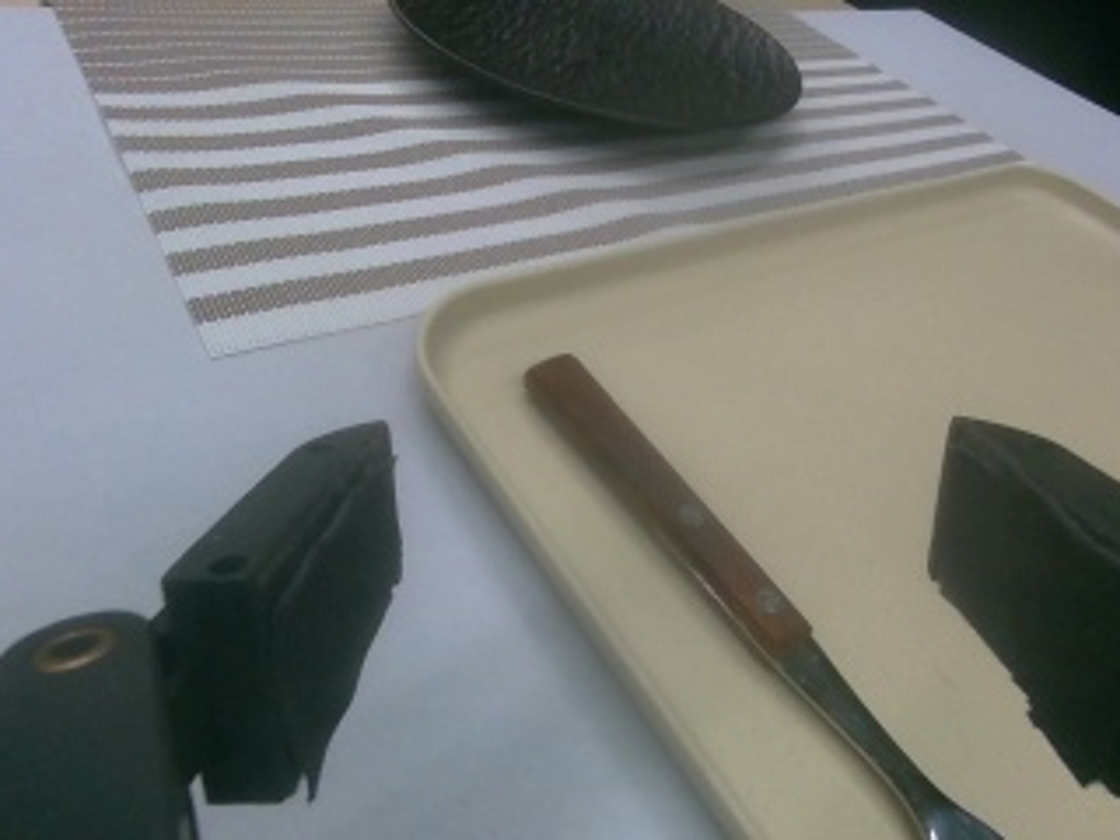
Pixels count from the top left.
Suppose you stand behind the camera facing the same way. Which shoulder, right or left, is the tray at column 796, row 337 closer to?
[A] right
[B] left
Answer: [A]
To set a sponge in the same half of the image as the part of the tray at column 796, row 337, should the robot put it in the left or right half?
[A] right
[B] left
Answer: [A]
